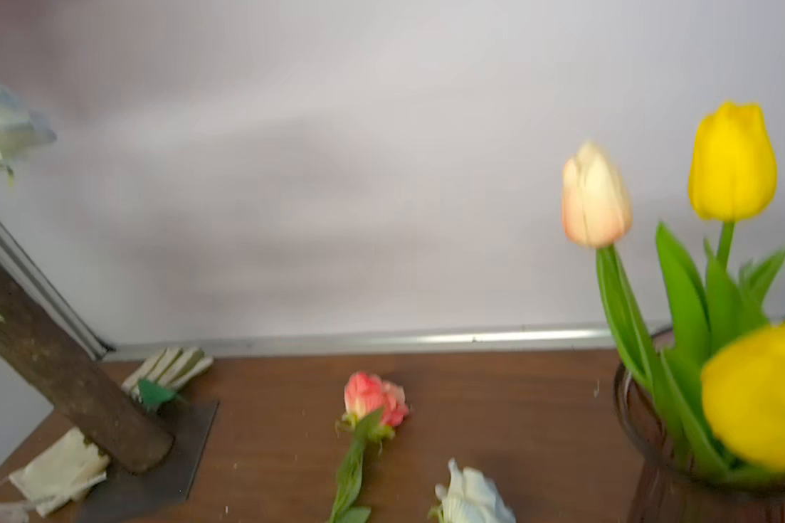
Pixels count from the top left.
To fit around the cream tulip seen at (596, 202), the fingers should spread 3.0 cm.
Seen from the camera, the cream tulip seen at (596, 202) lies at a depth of 22.9 cm.
